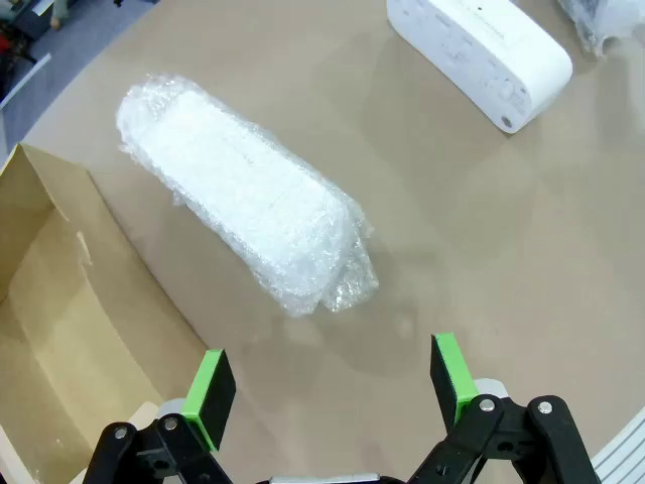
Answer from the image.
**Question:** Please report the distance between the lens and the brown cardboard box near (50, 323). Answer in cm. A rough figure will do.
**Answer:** 28

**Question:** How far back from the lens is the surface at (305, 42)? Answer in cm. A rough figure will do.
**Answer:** 27

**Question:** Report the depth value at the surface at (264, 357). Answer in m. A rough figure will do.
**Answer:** 0.25

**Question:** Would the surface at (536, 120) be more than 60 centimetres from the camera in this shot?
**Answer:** No

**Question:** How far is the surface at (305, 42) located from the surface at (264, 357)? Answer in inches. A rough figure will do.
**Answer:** 10

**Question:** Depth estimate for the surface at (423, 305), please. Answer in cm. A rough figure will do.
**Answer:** 24

